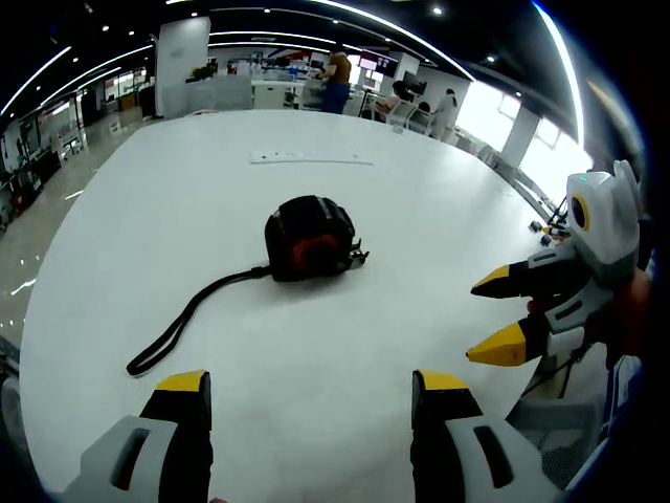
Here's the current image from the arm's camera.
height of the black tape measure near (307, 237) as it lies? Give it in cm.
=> Around 8.4 cm
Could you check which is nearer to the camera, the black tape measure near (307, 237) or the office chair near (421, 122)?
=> The black tape measure
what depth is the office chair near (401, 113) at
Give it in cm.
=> Around 252.7 cm
